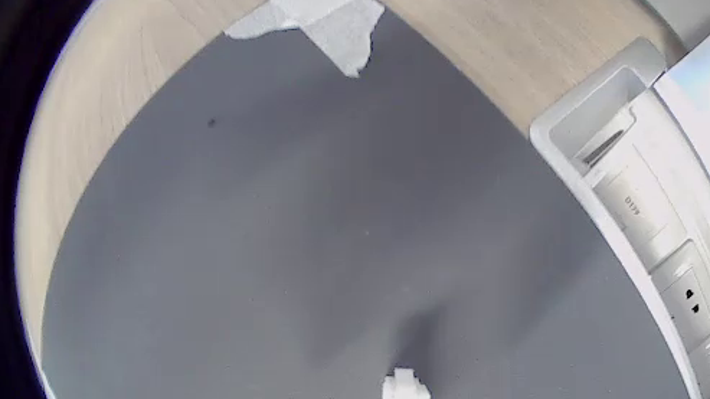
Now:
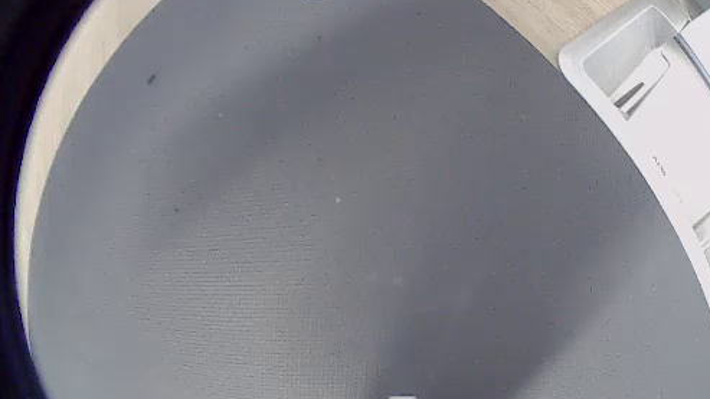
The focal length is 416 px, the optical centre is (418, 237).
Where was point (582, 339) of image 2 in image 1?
[539, 337]
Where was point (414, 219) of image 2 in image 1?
[419, 249]
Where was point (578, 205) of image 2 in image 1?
[536, 241]
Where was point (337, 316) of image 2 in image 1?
[365, 313]
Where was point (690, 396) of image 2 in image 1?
[645, 395]
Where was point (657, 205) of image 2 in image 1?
[604, 240]
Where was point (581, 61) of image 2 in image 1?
[548, 130]
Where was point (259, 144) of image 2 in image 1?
[311, 192]
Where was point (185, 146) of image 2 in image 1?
[249, 186]
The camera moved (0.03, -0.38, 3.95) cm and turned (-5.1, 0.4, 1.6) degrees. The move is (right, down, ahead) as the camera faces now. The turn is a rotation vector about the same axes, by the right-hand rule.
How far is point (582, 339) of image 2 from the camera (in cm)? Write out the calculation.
Match in image 1: (539, 337)
Lens distortion: too large to triangulate
Estimated depth ~ 8.4 cm
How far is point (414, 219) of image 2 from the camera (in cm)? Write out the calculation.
Match in image 1: (419, 249)
Lens distortion: small
With the camera's turn undone = (419, 249) rotated by (5.1, -0.4, -1.6) degrees = (416, 212)
Shift in y = 212 - 219 = -7 px, too small to triangulate
Estimated depth ~ 8.2 cm
